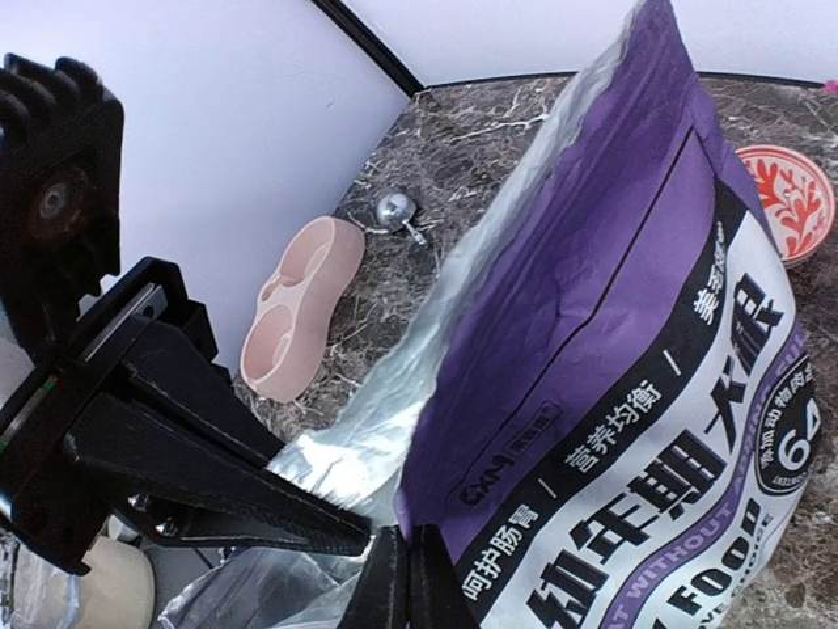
Input: What's the depth to the red patterned dish near column 781, row 169?
A. 26.9 cm
B. 16.9 cm
Output: A
Input: what's the side-to-side gap from the fingers to the red patterned dish near column 781, row 169
A. left 30.8 cm
B. right 30.8 cm
Output: B
Input: What's the vertical misalignment between the gripper heading and the red patterned dish near column 781, row 169, seen in the wrist cam?
A. up 8.0 cm
B. down 8.0 cm
Output: A
